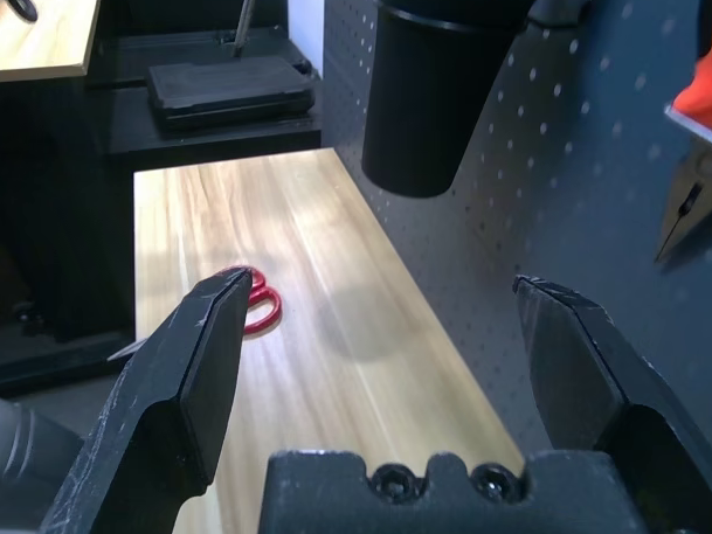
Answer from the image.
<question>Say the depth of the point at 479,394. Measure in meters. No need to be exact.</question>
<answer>about 0.42 m</answer>
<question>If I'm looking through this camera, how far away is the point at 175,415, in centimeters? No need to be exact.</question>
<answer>about 8 cm</answer>
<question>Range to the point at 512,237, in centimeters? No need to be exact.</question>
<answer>about 34 cm</answer>
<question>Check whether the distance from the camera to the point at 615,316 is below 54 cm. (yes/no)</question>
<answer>yes</answer>
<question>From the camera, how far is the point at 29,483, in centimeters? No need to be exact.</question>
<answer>about 40 cm</answer>
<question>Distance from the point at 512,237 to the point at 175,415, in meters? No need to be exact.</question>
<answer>about 0.31 m</answer>
